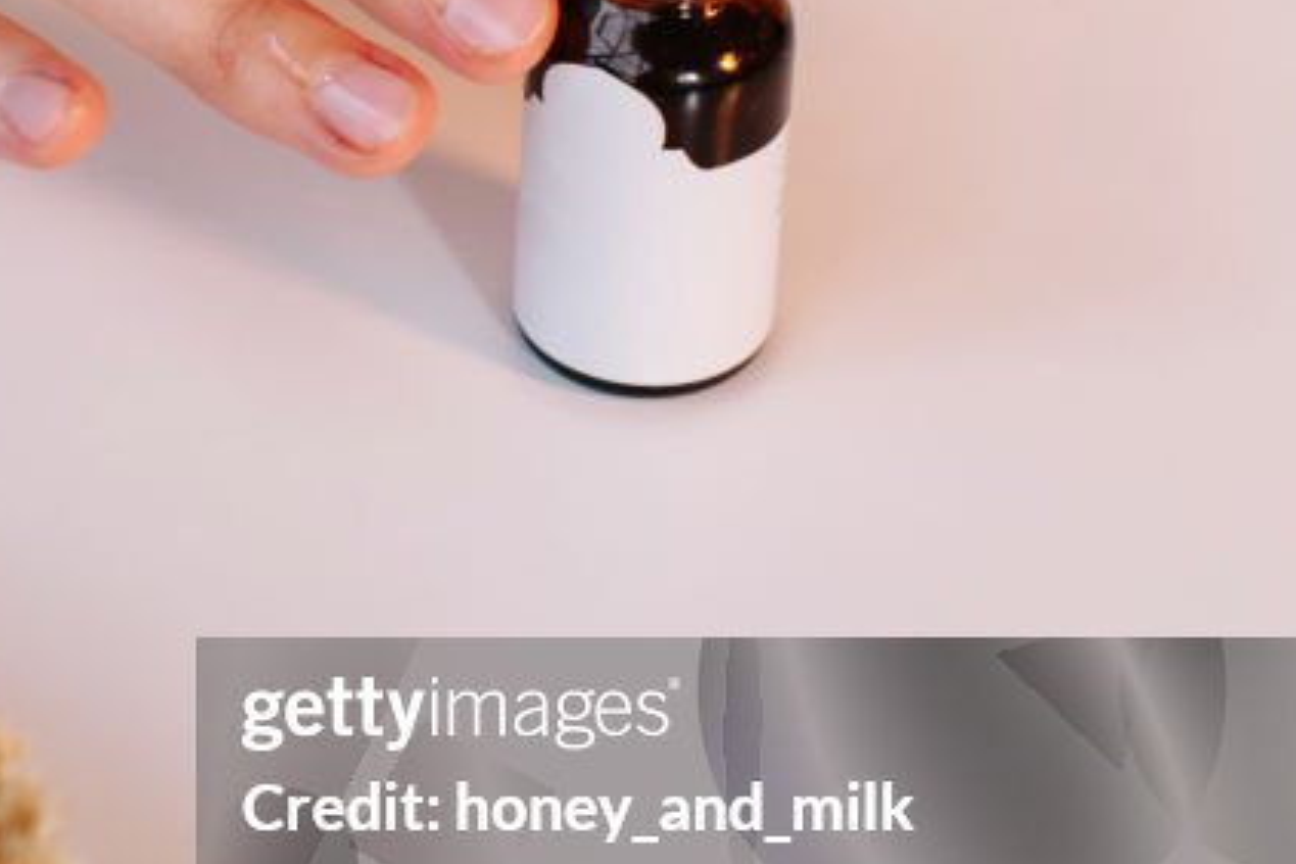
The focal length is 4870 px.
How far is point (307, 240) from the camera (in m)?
0.569
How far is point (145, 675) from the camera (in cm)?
51.4
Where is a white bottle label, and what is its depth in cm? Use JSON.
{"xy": [638, 240], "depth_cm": 52.8}
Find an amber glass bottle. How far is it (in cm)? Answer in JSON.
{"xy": [657, 117], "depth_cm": 51.6}
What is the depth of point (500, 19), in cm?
52.1
